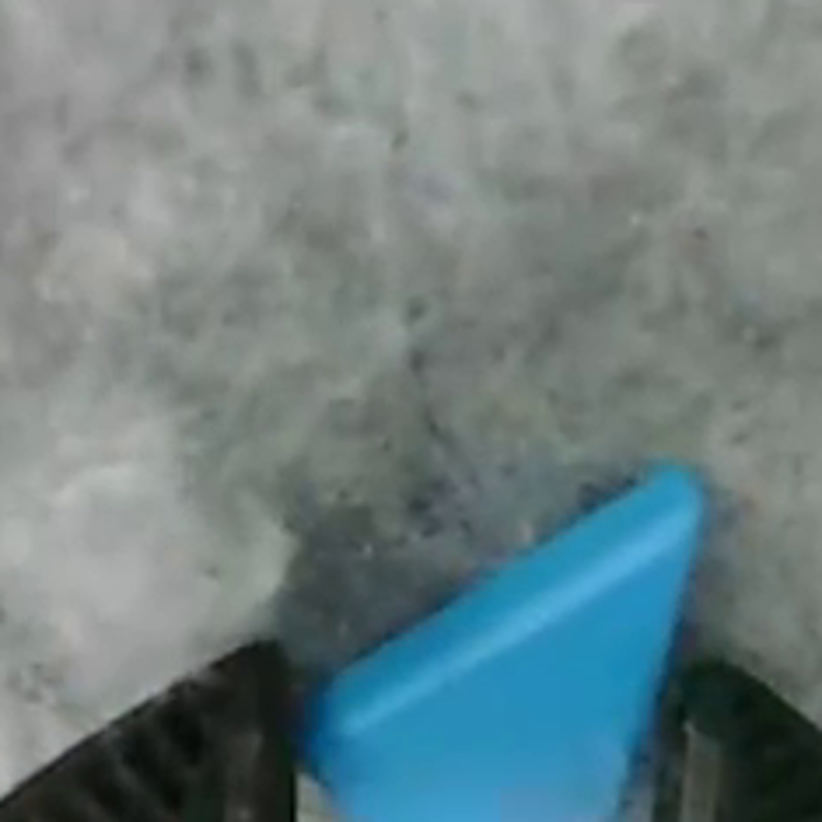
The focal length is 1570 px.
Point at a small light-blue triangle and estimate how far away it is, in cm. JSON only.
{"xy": [508, 718], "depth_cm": 11.2}
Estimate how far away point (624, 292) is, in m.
0.104
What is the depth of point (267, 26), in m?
0.096
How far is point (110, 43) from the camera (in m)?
0.097
